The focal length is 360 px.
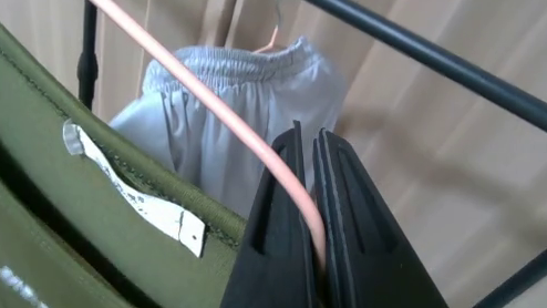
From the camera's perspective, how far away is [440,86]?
0.510m

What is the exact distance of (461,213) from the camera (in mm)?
591

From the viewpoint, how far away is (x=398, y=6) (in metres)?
0.489

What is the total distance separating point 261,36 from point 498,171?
45.5 centimetres

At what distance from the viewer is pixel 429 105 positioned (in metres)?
0.528

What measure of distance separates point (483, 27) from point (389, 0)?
126 mm

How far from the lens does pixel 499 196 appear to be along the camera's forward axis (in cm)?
54.6

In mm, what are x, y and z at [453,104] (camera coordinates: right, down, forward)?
(261, -71, 512)

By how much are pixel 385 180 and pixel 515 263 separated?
25.7 cm

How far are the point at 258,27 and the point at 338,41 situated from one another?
0.585 feet

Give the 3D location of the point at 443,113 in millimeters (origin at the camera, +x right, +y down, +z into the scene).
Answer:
(252, -60, 525)

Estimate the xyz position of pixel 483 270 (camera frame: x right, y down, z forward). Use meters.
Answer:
(0.375, 0.209, 0.624)

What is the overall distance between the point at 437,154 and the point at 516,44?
0.187 meters

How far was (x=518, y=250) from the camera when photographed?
0.576 m

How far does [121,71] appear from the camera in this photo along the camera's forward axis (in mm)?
894

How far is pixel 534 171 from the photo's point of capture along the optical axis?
0.504 meters

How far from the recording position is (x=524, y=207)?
1.763ft
